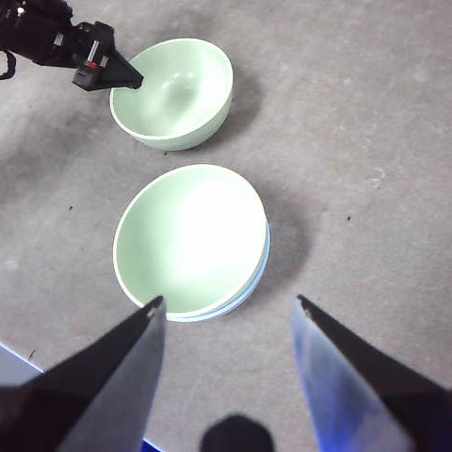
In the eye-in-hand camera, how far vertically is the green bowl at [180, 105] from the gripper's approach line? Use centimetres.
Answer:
2.1 centimeters up
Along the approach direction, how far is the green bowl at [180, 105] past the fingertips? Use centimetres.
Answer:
40.9 centimeters
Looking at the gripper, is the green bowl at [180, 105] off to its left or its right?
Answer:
left
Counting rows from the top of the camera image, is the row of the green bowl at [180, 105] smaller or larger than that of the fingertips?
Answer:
smaller
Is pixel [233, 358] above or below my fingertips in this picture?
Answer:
below
